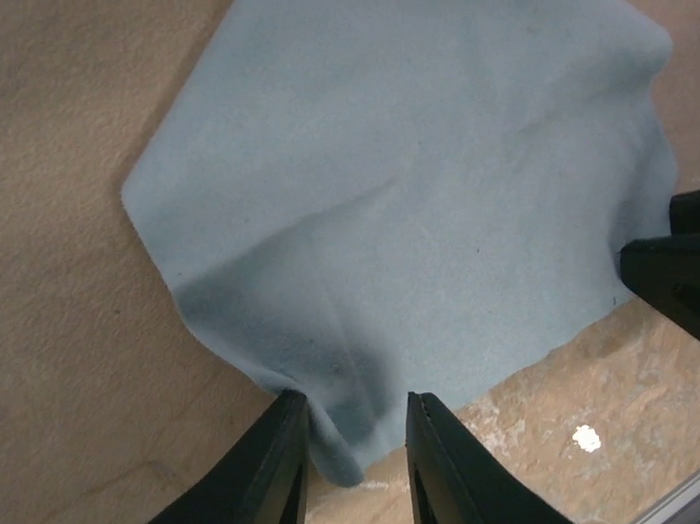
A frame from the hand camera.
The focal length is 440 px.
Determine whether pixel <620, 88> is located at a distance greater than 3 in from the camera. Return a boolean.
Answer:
True
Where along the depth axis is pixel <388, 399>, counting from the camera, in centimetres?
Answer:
Roughly 10.5 cm
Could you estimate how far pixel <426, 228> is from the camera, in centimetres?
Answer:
Roughly 10.4 cm
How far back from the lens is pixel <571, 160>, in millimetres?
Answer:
Roughly 116 mm
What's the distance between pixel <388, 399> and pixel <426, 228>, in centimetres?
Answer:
Roughly 4.2 cm
